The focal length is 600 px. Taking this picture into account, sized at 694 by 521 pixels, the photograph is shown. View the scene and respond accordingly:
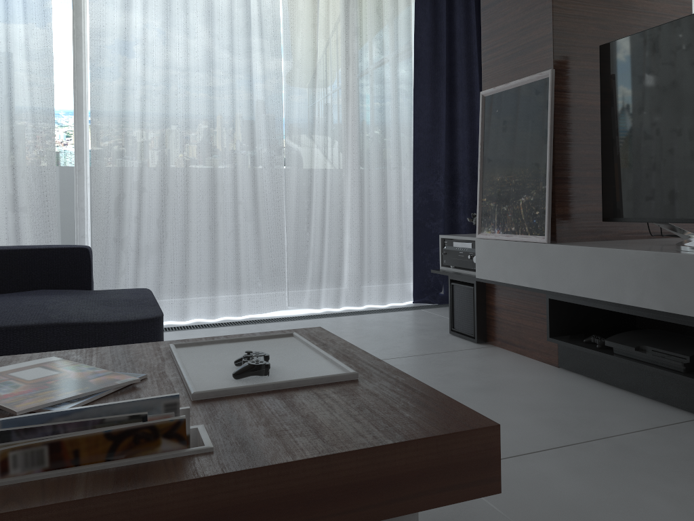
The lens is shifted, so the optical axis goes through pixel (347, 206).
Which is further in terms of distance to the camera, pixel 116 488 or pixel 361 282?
pixel 361 282

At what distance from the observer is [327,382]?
3.58ft

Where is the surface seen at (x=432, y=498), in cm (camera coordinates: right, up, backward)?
(12, -40, -83)

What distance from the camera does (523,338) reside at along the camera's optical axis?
2.62 metres

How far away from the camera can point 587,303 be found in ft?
7.19

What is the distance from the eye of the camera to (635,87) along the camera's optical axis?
7.31ft

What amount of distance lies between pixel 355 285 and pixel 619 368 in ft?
6.56

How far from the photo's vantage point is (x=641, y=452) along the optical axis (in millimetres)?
1587

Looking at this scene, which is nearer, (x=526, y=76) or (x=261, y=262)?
(x=526, y=76)

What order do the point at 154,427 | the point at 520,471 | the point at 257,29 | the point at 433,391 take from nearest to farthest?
the point at 154,427 → the point at 433,391 → the point at 520,471 → the point at 257,29

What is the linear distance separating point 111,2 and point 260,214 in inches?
58.3

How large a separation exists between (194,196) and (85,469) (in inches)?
115

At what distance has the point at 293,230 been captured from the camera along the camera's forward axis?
378 cm

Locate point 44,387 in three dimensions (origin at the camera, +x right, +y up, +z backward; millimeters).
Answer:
(-529, -314, -1046)

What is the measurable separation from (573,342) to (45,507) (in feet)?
6.72

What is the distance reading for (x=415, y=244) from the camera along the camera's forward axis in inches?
161

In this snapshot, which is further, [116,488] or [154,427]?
[154,427]

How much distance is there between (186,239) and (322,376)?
2576 millimetres

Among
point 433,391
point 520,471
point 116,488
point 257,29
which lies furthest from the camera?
point 257,29

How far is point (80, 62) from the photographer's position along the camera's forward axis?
3.43 metres

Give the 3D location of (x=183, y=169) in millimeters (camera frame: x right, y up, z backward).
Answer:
(-961, 222, -3516)

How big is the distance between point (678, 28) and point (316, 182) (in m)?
2.28

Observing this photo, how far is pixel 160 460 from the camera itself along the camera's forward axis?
76 cm
